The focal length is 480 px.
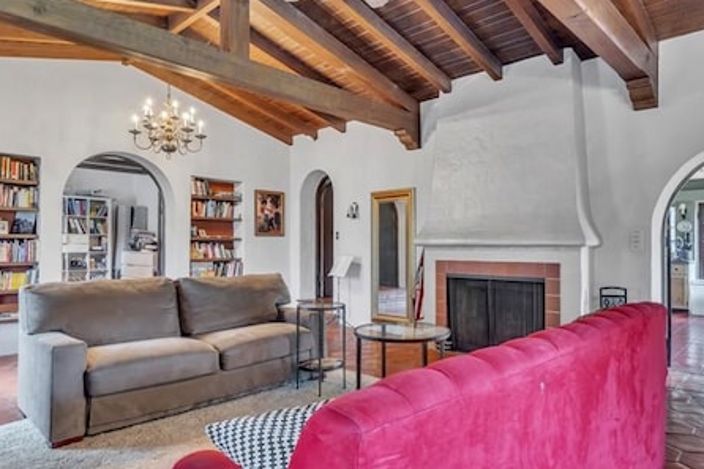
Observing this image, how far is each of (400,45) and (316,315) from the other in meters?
2.80

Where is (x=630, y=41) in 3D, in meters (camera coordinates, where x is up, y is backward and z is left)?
(1.48, -3.49, -2.15)

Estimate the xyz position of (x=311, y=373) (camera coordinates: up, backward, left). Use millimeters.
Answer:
(-1230, -4344, 334)

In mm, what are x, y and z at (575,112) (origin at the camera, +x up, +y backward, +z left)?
(1176, -4439, -2163)

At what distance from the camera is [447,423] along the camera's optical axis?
41.2 inches

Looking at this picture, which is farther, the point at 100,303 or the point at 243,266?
the point at 243,266

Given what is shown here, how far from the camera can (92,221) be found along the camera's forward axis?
29.5 ft

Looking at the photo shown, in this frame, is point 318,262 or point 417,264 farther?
point 318,262

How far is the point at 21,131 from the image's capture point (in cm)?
576

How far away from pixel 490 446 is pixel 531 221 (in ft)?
12.7

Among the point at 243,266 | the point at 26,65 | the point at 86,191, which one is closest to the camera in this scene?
the point at 26,65

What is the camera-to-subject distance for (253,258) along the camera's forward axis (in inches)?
305

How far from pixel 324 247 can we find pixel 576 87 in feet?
20.1

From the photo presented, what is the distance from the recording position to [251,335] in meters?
3.96

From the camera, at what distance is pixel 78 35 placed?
345 centimetres

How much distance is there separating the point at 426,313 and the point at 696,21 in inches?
155

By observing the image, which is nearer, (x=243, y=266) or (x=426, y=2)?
(x=426, y=2)

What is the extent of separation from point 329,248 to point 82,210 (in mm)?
4231

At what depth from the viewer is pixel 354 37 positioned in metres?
5.13

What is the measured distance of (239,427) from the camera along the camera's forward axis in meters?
1.31

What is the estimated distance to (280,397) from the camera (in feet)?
12.6

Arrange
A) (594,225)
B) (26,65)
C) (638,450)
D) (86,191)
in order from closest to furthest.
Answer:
(638,450)
(594,225)
(26,65)
(86,191)

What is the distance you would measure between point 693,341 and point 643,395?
4.52m
